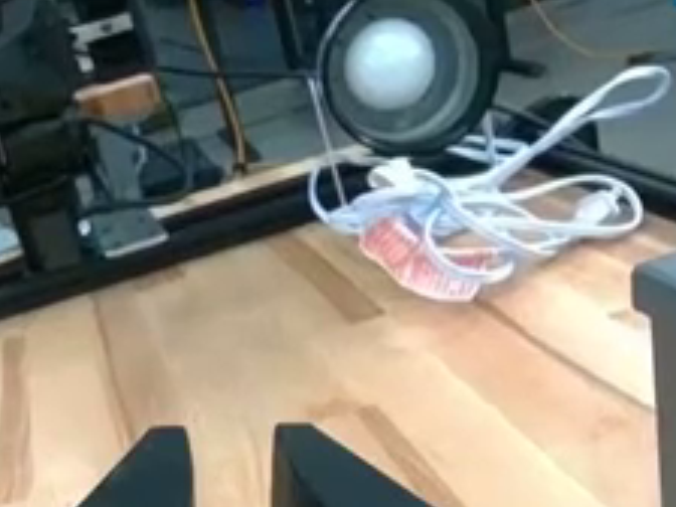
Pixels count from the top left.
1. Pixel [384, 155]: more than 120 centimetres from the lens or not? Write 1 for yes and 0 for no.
0
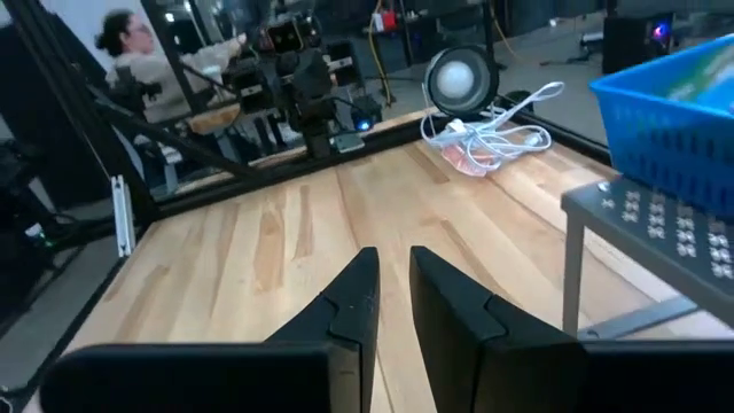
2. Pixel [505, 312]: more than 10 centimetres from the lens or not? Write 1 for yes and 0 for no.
0
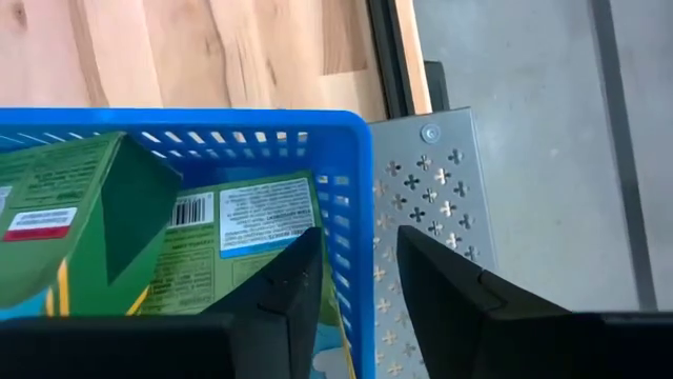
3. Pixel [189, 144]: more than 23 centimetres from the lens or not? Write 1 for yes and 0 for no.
0
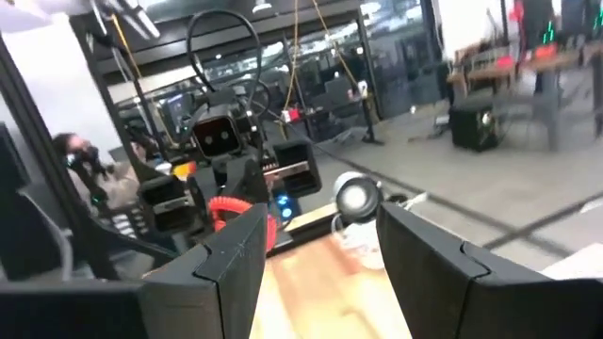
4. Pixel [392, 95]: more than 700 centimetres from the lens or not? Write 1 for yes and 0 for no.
0
